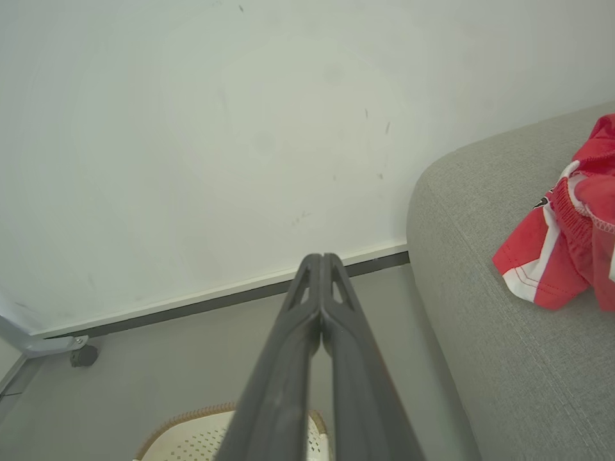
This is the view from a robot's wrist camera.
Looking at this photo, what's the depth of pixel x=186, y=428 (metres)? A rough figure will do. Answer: Around 0.49 metres.
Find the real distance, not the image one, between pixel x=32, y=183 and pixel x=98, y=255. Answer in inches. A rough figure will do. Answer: 8 inches or so.
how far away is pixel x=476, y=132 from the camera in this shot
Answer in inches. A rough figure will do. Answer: Around 23 inches.
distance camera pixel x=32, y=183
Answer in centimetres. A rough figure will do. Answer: Roughly 69 centimetres.
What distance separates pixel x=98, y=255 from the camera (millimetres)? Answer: It's 793 millimetres away.
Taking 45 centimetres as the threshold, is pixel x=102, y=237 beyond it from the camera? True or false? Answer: true
